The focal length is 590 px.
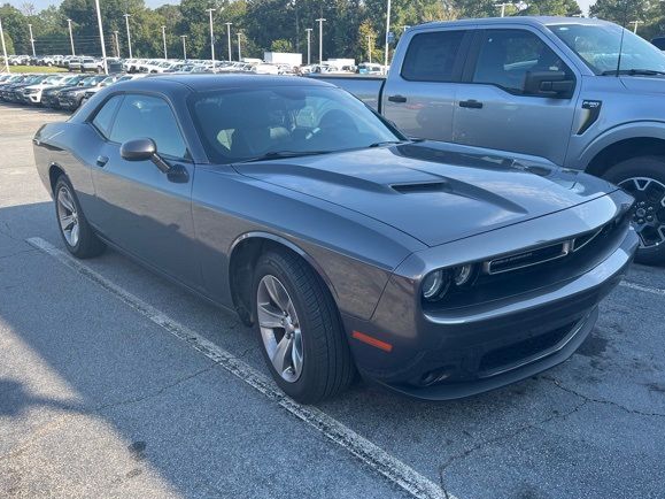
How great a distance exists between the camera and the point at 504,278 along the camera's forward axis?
8.39ft

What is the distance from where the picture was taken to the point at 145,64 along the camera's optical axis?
68.5 m

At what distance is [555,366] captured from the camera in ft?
9.03

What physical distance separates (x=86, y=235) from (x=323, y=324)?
3.31 metres

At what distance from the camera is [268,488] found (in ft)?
7.84

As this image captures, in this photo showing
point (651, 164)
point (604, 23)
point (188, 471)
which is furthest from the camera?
point (604, 23)

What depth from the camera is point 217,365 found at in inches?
134

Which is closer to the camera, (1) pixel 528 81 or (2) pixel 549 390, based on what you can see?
(2) pixel 549 390

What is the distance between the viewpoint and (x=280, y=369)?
9.93 feet

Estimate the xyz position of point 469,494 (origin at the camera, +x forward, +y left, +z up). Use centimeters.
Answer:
(233, -54, -98)

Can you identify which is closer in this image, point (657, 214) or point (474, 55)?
point (657, 214)

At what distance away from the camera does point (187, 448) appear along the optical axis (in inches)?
104

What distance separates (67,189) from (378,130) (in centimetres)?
292

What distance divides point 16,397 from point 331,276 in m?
1.91

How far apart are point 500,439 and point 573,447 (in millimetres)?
315

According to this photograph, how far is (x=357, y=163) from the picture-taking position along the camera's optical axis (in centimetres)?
332

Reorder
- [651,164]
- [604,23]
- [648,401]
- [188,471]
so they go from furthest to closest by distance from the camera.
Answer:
[604,23] → [651,164] → [648,401] → [188,471]

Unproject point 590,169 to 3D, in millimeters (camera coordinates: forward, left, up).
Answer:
(5090, -2224, 687)

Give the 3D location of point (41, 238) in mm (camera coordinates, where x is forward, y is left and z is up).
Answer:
(6057, 3030, 113)

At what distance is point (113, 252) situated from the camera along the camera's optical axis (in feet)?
18.1

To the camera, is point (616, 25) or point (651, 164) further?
point (616, 25)

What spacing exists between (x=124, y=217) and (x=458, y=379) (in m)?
2.75

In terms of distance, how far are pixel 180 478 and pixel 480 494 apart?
1.23m
